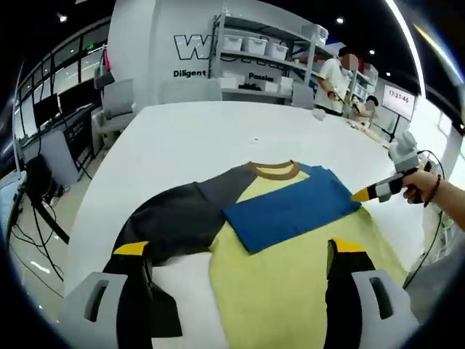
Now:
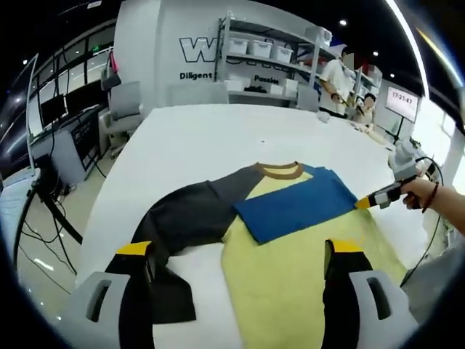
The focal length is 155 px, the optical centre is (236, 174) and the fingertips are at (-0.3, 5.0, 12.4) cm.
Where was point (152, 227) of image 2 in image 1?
[133, 235]
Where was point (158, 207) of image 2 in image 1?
[142, 211]
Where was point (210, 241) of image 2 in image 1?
[196, 250]
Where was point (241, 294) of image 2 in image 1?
[231, 307]
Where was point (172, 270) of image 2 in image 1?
[155, 282]
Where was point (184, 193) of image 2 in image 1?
[170, 196]
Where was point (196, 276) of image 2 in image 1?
[181, 289]
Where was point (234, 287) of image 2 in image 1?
[223, 300]
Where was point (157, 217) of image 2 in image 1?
[139, 223]
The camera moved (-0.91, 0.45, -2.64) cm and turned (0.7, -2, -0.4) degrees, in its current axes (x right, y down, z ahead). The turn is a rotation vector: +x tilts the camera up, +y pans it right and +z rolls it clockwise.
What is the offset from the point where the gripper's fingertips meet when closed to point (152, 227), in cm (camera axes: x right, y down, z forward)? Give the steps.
Same point in image 1: (133, 235)
Lens distortion: too large to triangulate
Depth ≈ 19.5 cm
Right of the camera ≈ -12.3 cm
Down from the camera ≈ 7.9 cm
Offset = (right, down, depth) − fingertips = (-12.3, 7.9, 19.5) − (-0.3, 5.0, 12.4) = (-12.0, 2.9, 7.1) cm
Would closing now pinch that exact spot? no
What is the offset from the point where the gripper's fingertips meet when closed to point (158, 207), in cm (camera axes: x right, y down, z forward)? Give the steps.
Same point in image 1: (142, 211)
Lens distortion: too large to triangulate
Depth ≈ 23.9 cm
Right of the camera ≈ -13.4 cm
Down from the camera ≈ 5.7 cm
Offset = (right, down, depth) − fingertips = (-13.4, 5.7, 23.9) − (-0.3, 5.0, 12.4) = (-13.1, 0.7, 11.5) cm
Would closing now pinch that exact spot? no
